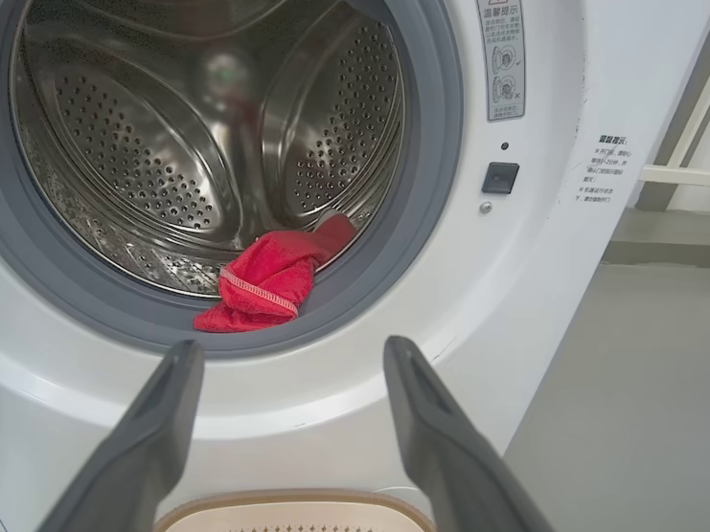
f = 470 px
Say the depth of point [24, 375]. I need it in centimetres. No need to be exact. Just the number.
34
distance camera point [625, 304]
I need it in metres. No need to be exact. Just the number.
1.18
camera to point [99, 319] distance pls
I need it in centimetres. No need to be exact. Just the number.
34
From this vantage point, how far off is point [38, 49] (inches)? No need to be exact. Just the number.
18
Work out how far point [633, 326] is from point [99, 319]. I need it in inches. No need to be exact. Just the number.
44
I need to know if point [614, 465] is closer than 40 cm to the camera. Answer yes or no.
No.
